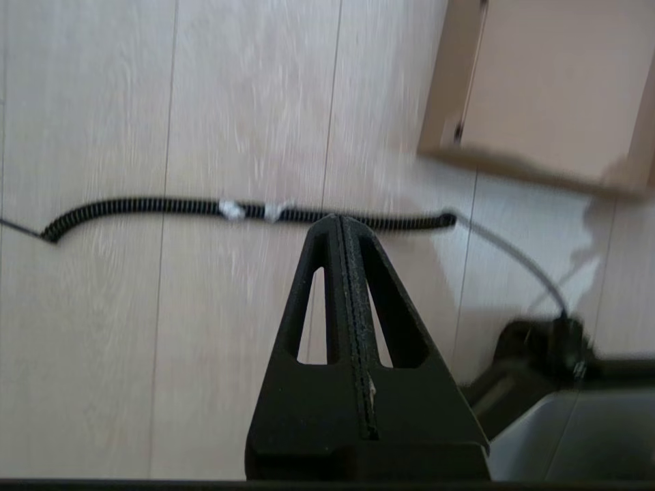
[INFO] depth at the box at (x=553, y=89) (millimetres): 612
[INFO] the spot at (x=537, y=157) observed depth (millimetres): 618
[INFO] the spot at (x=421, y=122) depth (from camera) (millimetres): 603
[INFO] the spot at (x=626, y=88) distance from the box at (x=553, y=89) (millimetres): 100
